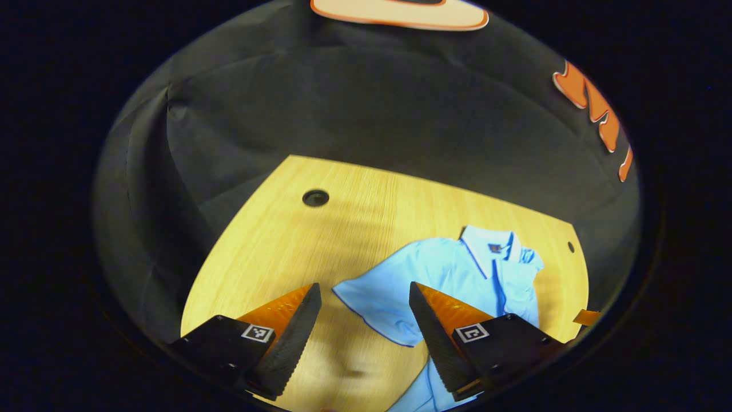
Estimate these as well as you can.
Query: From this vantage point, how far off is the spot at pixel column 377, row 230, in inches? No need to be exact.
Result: 13 in
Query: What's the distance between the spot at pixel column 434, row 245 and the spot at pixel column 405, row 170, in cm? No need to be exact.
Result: 22 cm
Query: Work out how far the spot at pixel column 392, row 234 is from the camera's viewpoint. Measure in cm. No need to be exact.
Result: 33 cm
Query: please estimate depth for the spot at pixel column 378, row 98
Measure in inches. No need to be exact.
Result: 10 in
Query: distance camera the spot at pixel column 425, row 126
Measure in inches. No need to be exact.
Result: 12 in
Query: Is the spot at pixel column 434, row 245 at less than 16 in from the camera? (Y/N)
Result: Y
